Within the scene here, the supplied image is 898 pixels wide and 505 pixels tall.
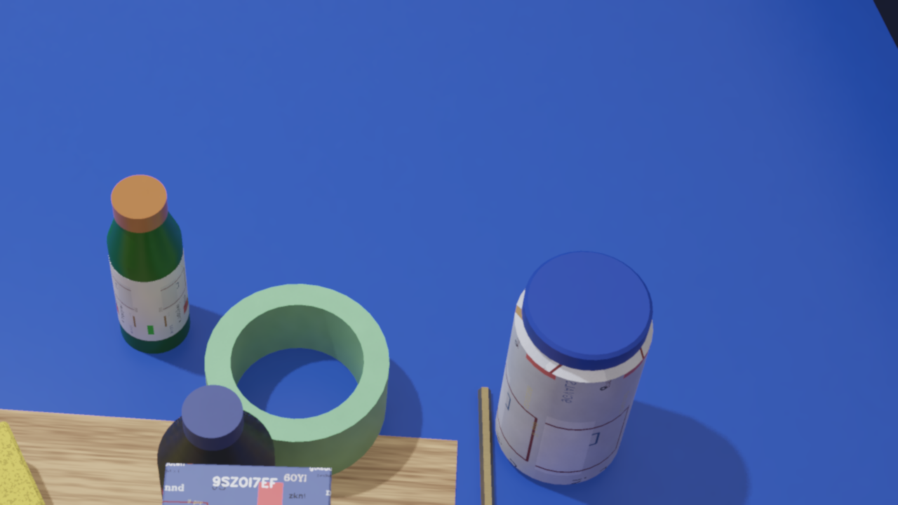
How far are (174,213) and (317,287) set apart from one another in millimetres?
135

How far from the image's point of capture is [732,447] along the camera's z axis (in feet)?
3.439

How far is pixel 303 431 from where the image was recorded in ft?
3.213

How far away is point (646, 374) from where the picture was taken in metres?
1.073

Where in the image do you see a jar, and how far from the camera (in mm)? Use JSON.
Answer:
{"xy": [573, 366], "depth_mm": 919}

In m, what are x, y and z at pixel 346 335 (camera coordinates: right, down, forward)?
(-0.060, 0.049, 1.032)

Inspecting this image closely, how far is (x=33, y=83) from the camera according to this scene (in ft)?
3.837

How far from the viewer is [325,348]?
1060mm

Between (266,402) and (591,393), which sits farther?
(266,402)

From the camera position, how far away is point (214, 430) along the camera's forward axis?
0.859 m

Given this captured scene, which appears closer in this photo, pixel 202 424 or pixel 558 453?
pixel 202 424

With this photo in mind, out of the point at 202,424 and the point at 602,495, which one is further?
the point at 602,495

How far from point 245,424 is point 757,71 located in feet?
1.657

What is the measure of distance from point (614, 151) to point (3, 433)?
0.440 m

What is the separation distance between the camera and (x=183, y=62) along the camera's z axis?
118.9cm

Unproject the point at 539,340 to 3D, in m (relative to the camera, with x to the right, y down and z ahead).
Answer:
(0.047, 0.046, 0.919)

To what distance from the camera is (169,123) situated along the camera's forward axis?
1158 millimetres

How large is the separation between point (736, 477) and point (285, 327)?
281 mm
